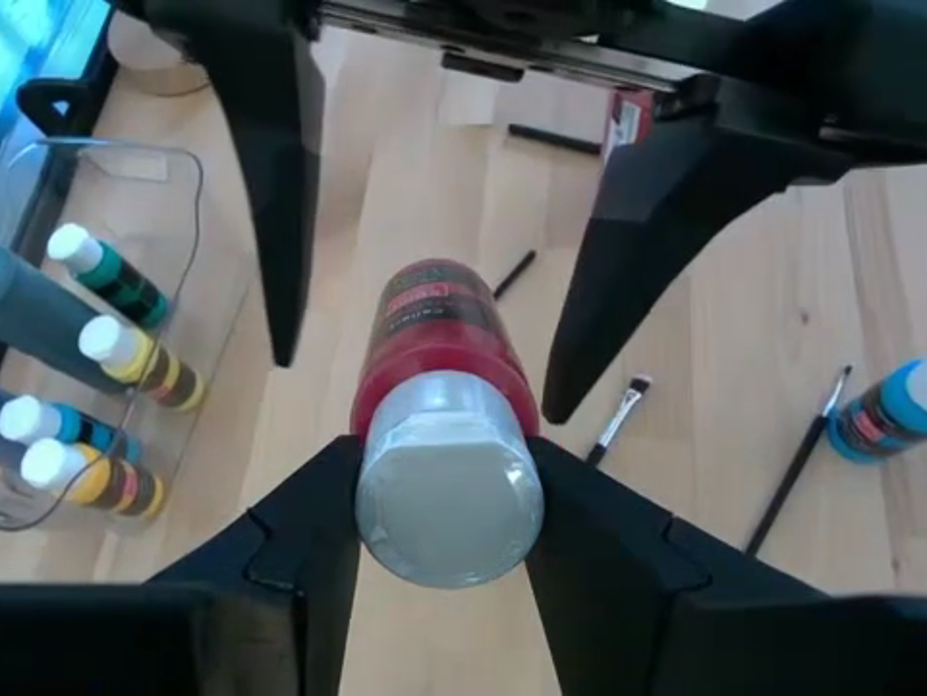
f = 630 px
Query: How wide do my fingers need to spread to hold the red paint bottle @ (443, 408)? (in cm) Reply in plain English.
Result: The span of the red paint bottle @ (443, 408) from edge to edge is 3.2 centimeters.
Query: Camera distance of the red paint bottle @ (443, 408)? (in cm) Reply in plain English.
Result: The distance from the camera to the red paint bottle @ (443, 408) is 9.1 centimeters.
